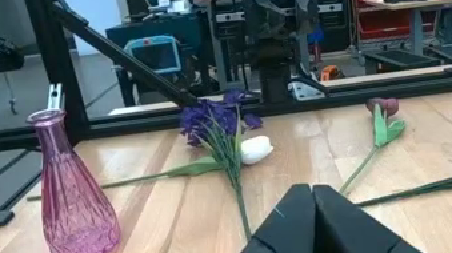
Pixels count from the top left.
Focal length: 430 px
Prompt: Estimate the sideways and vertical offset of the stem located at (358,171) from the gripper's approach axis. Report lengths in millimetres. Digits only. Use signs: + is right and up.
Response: 91, -176

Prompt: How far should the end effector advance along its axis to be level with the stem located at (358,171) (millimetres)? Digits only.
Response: 368

